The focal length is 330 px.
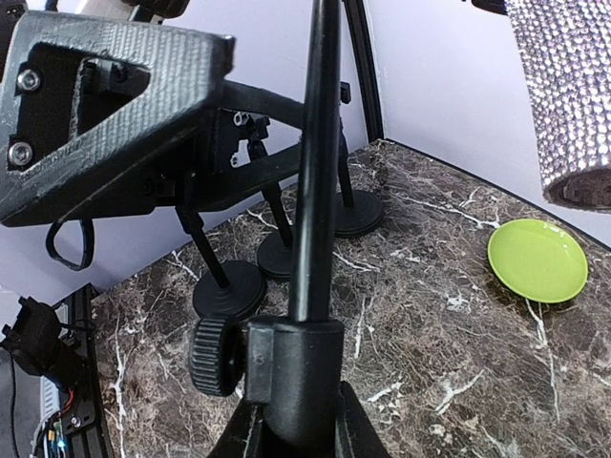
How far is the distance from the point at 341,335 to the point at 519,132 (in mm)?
537

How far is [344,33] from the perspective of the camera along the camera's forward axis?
601mm

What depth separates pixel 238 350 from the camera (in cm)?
7.6

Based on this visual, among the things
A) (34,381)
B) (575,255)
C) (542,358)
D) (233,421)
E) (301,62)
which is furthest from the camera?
(301,62)

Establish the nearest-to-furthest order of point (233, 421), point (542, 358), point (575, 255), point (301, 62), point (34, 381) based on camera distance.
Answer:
point (233, 421) < point (542, 358) < point (575, 255) < point (34, 381) < point (301, 62)

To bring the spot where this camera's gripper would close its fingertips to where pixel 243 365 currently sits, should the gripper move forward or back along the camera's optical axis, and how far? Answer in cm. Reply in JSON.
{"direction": "back", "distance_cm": 1.8}

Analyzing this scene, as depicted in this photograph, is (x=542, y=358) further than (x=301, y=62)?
No

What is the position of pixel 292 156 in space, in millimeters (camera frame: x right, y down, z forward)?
(-2, -28, 122)

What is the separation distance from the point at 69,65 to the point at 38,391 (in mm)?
560

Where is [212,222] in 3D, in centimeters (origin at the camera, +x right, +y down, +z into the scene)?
(-17.1, -1.4, 64.8)

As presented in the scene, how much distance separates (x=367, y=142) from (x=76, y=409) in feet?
2.624

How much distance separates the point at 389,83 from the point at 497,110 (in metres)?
0.260

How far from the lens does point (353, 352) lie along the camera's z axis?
0.351 metres

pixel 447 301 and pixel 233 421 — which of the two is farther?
pixel 447 301

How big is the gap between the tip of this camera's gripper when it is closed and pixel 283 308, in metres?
0.334

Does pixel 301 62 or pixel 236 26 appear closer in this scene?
pixel 236 26

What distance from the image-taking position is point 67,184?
0.233ft

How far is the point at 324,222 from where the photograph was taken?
0.256ft

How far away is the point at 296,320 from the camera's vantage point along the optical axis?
0.074 meters

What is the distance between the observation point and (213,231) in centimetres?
59.0

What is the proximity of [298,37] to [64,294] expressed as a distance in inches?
27.31

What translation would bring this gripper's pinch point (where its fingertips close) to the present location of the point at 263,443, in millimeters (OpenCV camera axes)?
(-8, 0, -26)

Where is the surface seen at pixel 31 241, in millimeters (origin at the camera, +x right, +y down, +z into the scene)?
(-487, 22, 465)

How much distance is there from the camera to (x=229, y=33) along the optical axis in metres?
0.494

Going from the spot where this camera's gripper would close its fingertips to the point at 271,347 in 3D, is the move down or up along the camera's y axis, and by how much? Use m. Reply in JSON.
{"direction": "up", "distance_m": 0.025}

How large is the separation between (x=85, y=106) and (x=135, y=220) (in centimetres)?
53.3

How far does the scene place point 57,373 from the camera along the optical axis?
338 millimetres
